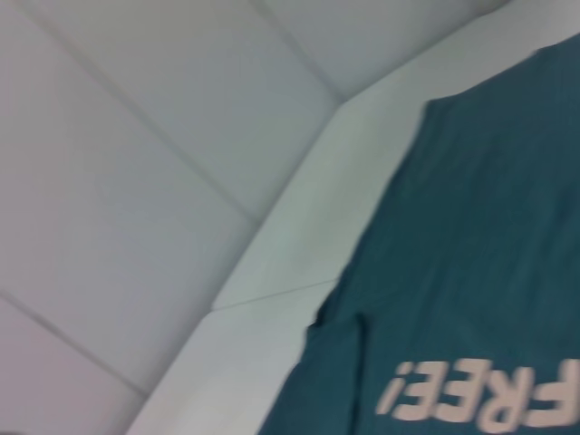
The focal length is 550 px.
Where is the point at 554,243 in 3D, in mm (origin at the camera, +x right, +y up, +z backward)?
(212, -19, -454)

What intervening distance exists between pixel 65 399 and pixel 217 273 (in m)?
0.346

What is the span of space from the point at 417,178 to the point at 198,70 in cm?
58.2

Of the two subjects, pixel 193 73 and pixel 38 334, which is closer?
pixel 38 334

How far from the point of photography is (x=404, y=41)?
1.111 m

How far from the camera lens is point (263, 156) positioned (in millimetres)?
1183

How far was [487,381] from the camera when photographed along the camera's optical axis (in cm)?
41.1

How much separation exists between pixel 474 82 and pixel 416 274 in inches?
14.99

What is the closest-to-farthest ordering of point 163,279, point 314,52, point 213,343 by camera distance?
point 213,343 → point 163,279 → point 314,52

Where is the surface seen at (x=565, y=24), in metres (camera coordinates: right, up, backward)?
(0.350, 0.254, -0.716)

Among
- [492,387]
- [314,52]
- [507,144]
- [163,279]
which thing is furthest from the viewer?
[314,52]

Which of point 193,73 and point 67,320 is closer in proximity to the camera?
point 67,320

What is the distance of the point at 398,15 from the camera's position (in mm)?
1071

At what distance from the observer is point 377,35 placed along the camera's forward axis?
112.3cm

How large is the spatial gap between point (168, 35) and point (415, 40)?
489mm

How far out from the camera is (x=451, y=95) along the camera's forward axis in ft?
2.786

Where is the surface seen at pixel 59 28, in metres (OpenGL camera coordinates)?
(-0.415, 0.337, -0.975)

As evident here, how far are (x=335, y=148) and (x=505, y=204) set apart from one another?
608 mm

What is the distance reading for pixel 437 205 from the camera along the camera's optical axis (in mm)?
642

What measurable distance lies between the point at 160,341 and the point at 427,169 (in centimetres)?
59.8

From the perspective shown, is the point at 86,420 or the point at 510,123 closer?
the point at 510,123

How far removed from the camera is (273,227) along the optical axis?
3.546 feet

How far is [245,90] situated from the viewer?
1169mm
